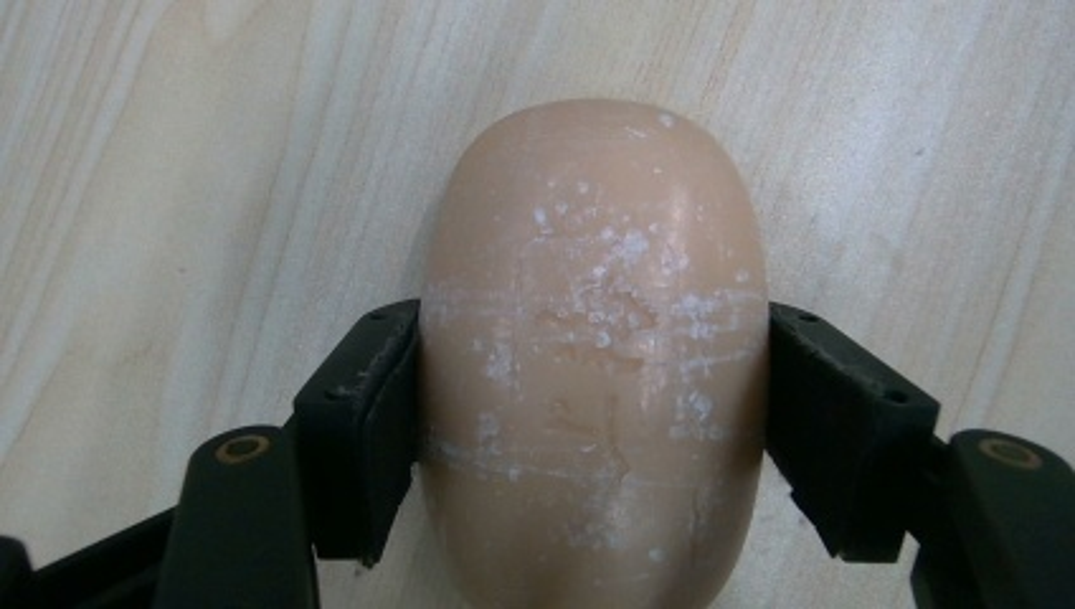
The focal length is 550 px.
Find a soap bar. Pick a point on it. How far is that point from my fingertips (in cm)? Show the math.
Where the fingertips would meet: pixel (584, 341), depth ~ 11.4 cm
Soap bar: pixel (594, 300), depth ~ 7.3 cm
Forward = object depth - fingertip depth = 7.3 - 11.4 = -4.1 cm
Right of the fingertips ~ -0.2 cm
Down from the fingertips ~ -0.8 cm
Straight-line distance = sqrt(forward**2 + right**2 + down**2) = sqrt((-4.1)**2 + (-0.2)**2 + (-0.8)**2) = 4.2 cm
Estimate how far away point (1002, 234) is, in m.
0.105
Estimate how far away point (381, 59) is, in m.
0.110
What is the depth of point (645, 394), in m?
0.072
